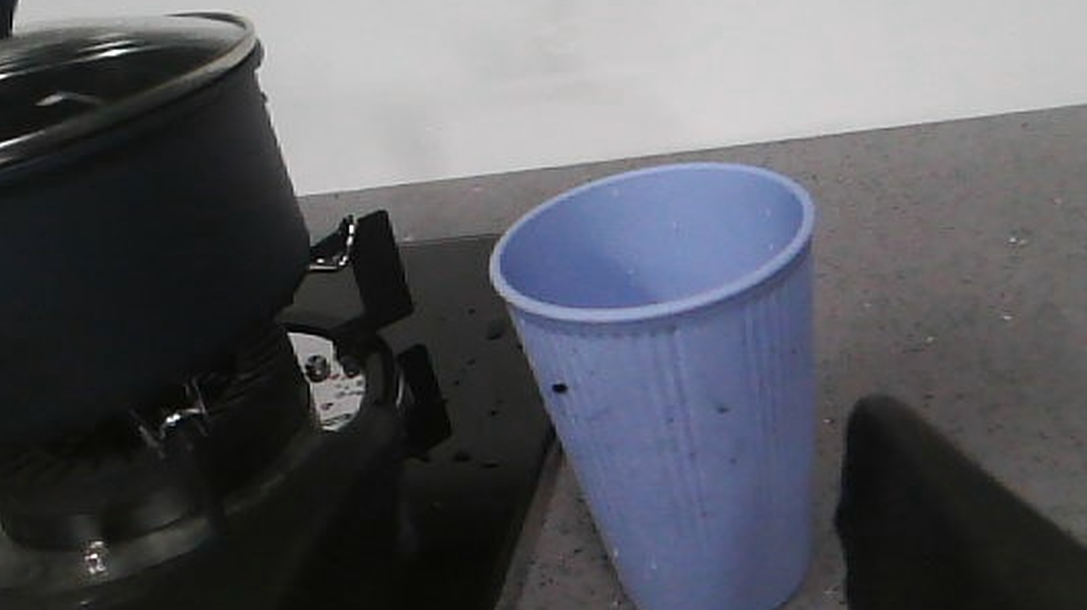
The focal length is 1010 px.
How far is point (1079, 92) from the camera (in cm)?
57.3
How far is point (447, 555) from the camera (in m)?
0.31
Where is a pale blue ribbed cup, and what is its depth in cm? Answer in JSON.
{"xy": [674, 389], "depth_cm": 22.8}
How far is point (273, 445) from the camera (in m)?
0.36
